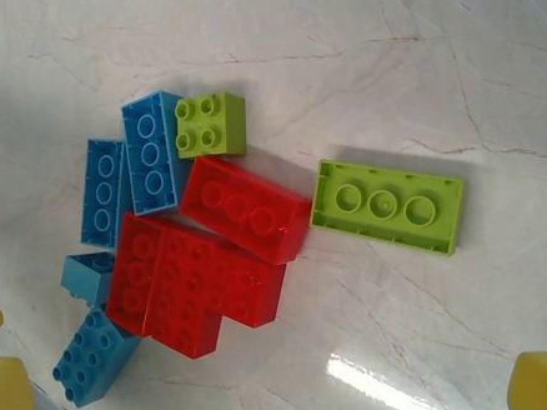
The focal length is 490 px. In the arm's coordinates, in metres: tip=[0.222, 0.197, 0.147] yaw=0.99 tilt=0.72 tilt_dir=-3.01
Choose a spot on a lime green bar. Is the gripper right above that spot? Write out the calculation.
Lime green bar: pixel (386, 205)
Going straight down, the gripper lands at: (425, 291)
Gap right in the image ≈ -0.014 m
Gap up in the image ≈ 0.038 m
Image right, in the arm's axes = (cos(yaw), sin(yaw)) = (cos(0.99), sin(0.99)) = (0.549, 0.836)
Image up, in the arm's axes = (-sin(yaw), cos(yaw)) = (-0.836, 0.549)
Move = gap right × image right + gap up × image up = -0.014 × (0.549, 0.836) + 0.038 × (-0.836, 0.549) = (-0.039, 0.009) m
New position = tip + move = (0.222, 0.197) + (-0.039, 0.009) = (0.183, 0.206) m
Distance to move = √((-0.039)² + 0.009²) = 0.040 m
Lined up (within 0.02 m)? 0.040 ≥ 0.02, so no
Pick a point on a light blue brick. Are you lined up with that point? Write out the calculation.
Light blue brick: pixel (100, 349)
Going straight down, the gripper lands at: (425, 291)
Gap right in the image ≈ -0.186 m
Gap up in the image ≈ -0.043 m
Image right, in the arm's axes = (cos(yaw), sin(yaw)) = (cos(0.99), sin(0.99)) = (0.549, 0.836)
Image up, in the arm's axes = (-sin(yaw), cos(yaw)) = (-0.836, 0.549)
Move = gap right × image right + gap up × image up = -0.186 × (0.549, 0.836) + (-0.043) × (-0.836, 0.549) = (-0.066, -0.179) m
New position = tip + move = (0.222, 0.197) + (-0.066, -0.179) = (0.156, 0.018) m
Distance to move = √((-0.066)² + (-0.179)²) = 0.191 m
Lined up (within 0.02 m)? 0.191 ≥ 0.02, so no
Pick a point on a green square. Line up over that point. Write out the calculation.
Green square: pixel (211, 121)
Going straight down, the gripper lands at: (425, 291)
Gap right in the image ≈ -0.100 m
Gap up in the image ≈ 0.083 m
Image right, in the arm's axes = (cos(yaw), sin(yaw)) = (cos(0.99), sin(0.99)) = (0.549, 0.836)
Image up, in the arm's axes = (-sin(yaw), cos(yaw)) = (-0.836, 0.549)
Move = gap right × image right + gap up × image up = -0.100 × (0.549, 0.836) + 0.083 × (-0.836, 0.549) = (-0.124, -0.038) m
New position = tip + move = (0.222, 0.197) + (-0.124, -0.038) = (0.098, 0.159) m
Distance to move = √((-0.124)² + (-0.038)²) = 0.130 m
Lined up already (within 0.02 m)? 0.130 ≥ 0.02, so no
